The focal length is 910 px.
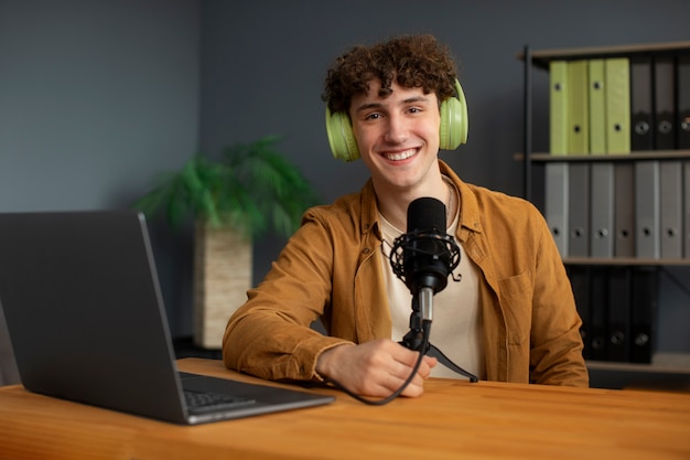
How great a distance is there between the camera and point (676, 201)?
3369 millimetres

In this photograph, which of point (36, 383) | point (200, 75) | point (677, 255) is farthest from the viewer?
point (200, 75)

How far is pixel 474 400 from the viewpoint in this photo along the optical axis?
1.22 metres

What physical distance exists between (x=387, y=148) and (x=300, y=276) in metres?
0.33

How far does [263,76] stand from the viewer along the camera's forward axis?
15.0 ft

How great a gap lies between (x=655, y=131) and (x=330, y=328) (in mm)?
1978

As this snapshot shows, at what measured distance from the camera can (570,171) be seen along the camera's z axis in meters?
3.52

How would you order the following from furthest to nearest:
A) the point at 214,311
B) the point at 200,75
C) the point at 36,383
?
the point at 200,75
the point at 214,311
the point at 36,383

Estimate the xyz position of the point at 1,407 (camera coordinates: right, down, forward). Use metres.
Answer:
(-0.45, 0.23, 1.18)

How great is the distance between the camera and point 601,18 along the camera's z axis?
3859 millimetres

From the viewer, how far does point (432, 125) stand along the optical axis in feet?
6.40

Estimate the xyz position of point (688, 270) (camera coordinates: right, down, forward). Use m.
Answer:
(1.38, 0.16, 3.66)

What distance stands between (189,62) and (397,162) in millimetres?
2965

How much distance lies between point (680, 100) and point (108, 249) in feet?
9.33

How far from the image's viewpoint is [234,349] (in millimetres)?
1540

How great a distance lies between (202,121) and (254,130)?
322mm

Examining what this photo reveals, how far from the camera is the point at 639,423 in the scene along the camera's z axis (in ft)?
3.54

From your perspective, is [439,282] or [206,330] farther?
[206,330]

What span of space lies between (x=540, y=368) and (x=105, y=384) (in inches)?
39.9

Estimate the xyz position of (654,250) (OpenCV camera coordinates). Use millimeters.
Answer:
(1154, 78, 3393)

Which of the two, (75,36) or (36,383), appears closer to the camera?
(36,383)

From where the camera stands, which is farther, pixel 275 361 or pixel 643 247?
pixel 643 247

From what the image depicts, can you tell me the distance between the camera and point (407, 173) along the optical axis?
1.92 m
